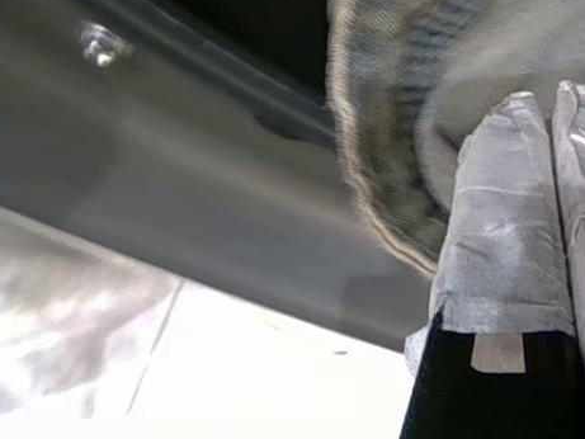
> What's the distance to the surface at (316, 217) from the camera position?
~277 millimetres.
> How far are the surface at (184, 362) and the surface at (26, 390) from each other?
~121 millimetres.
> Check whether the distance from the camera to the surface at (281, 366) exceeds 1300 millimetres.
No.
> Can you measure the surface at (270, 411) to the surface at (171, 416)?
~73 millimetres.
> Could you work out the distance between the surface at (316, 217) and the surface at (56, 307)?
~460 millimetres.
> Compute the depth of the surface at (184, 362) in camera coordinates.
~653 millimetres.
